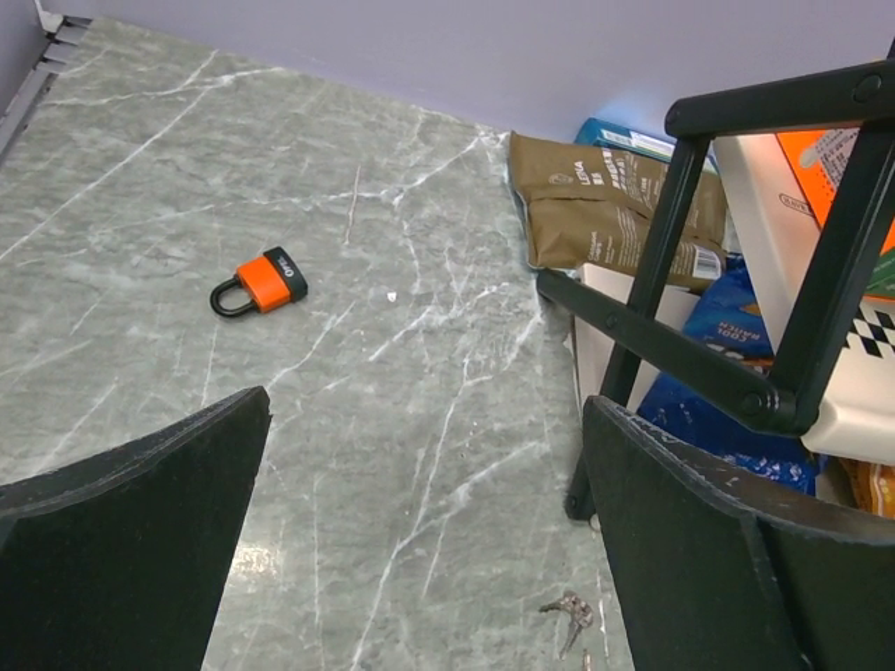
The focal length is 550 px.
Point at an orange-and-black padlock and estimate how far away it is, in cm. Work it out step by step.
Position in the image: (259, 283)
Edge pixels: (215, 312), (296, 268)
Apparent span = √((296 - 215)² + (312 - 268)²) = 92 px
True span ≈ 7.1 cm
Depth = focal length · true span / apparent span = 550 · 7.1 / 92 = 42.4 cm
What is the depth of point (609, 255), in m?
0.559
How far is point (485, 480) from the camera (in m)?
0.436
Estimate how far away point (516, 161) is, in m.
0.608
